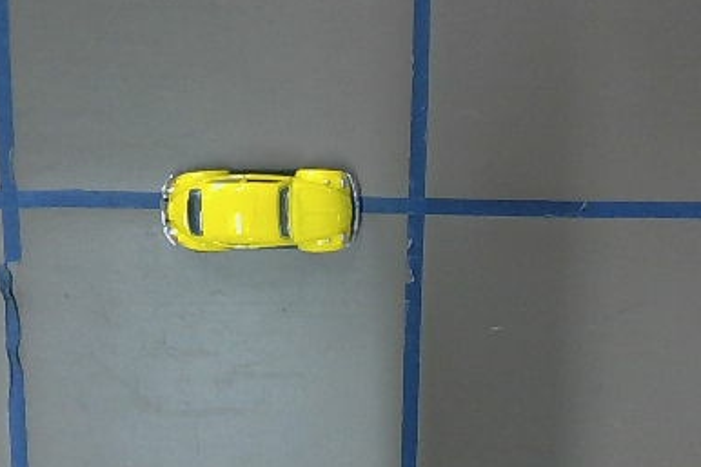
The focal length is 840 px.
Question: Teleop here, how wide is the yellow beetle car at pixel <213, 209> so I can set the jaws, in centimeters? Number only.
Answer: 4.2

